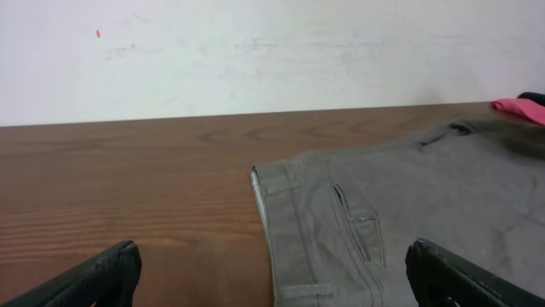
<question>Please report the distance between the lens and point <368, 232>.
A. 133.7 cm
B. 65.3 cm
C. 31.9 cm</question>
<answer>C</answer>
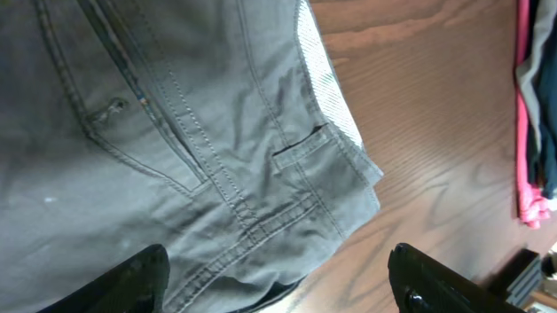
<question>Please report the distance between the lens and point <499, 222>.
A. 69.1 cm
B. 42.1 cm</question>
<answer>B</answer>
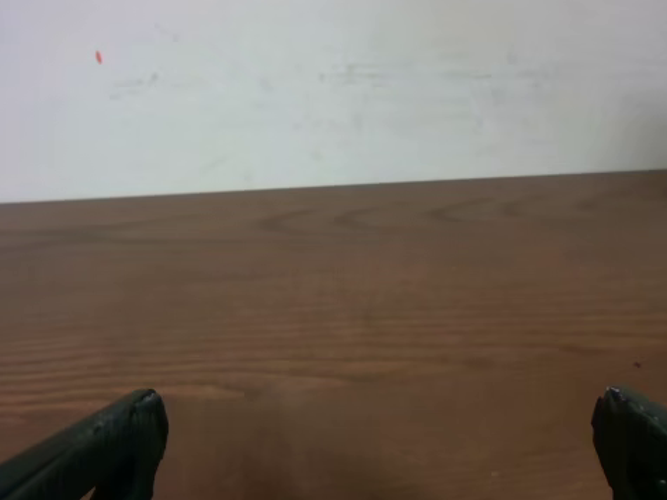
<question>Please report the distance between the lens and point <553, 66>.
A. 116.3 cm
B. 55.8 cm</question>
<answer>B</answer>
